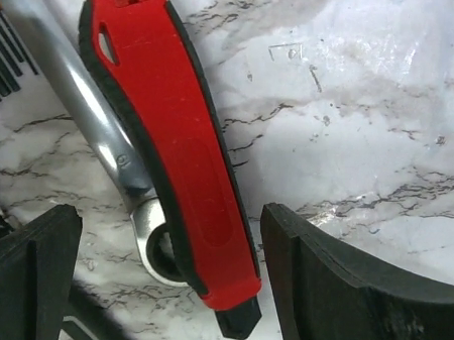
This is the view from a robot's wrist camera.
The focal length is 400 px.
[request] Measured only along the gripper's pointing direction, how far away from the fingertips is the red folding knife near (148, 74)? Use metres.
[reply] About 0.036 m.
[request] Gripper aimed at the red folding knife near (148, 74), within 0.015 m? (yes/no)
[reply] No
